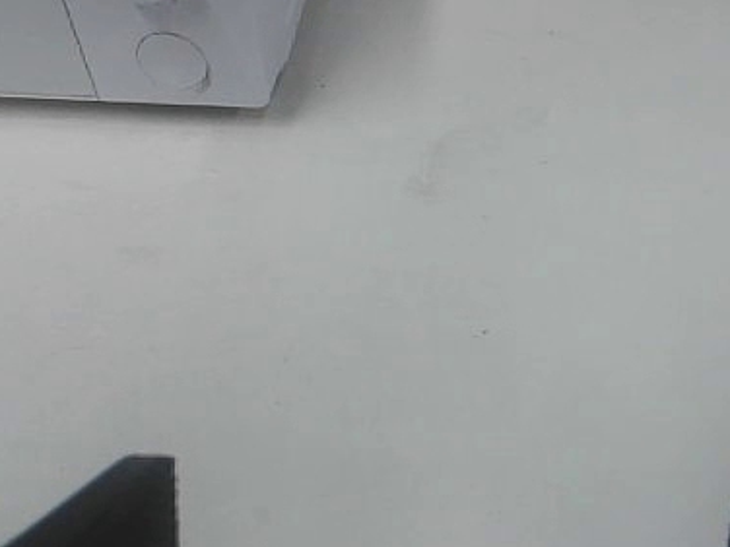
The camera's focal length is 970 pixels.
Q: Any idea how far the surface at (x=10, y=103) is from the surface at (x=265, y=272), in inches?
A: 7.9
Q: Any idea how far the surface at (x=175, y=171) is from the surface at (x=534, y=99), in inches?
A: 7.9
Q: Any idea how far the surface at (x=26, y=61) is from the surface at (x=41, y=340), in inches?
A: 6.4
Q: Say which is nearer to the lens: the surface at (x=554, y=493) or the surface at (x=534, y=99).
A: surface at (x=554, y=493)
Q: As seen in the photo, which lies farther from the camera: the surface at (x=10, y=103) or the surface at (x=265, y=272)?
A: surface at (x=10, y=103)
